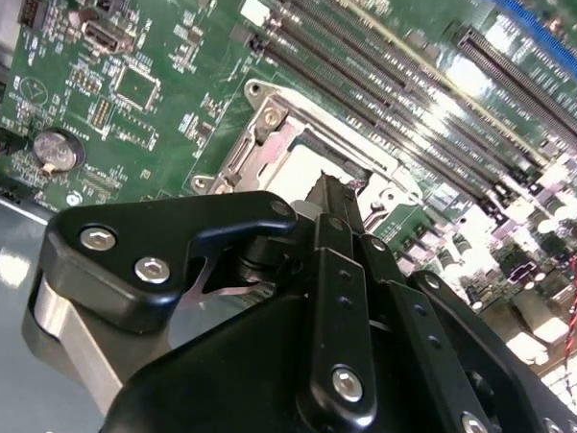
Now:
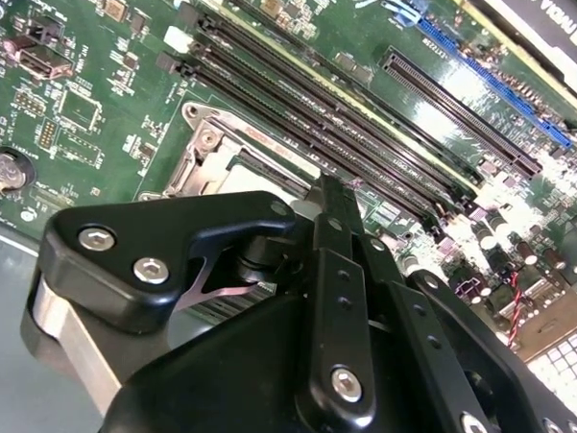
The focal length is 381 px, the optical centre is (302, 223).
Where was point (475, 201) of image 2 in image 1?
[538, 182]
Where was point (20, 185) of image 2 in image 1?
[69, 167]
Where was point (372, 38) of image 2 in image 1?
[445, 14]
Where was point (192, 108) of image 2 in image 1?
[254, 86]
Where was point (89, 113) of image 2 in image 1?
[147, 91]
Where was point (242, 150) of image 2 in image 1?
[305, 129]
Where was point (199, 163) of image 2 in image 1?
[259, 144]
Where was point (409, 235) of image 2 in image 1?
[464, 220]
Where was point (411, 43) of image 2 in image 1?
[484, 20]
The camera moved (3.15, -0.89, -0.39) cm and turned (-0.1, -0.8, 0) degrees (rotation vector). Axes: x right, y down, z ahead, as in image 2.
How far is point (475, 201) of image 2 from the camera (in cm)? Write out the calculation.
In image 1: (538, 182)
Lens distortion: small
Corrected for the turn = (538, 182) rotated by (0.1, 0.8, 0) degrees = (545, 181)
Shift in x = 545 − 475 = 70 px
Pixels from centre = 545 − 302 = 243 px
Depth = (focal length × move right − pixels from centre × move ahead) ÷ shift = (381 × 3.15 − 243 × (-0.39)) ÷ 70 = (1200.15 − (-94.77)) ÷ 70 = 1294.92 ÷ 70 = 18.5 cm
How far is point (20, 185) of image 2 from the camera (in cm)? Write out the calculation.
In image 1: (69, 167)
Lens distortion: small
Corrected for the turn = (69, 167) rotated by (0.1, 0.8, 0) degrees = (76, 167)
Shift in x = 76 − 20 = 56 px
Pixels from centre = 76 − 302 = -226 px
Depth = (focal length × move right − pixels from centre × move ahead) ÷ shift = (381 × 3.15 − (-226) × (-0.39)) ÷ 56 = (1200.15 − 88.14) ÷ 56 = 1112.01 ÷ 56 = 19.9 cm
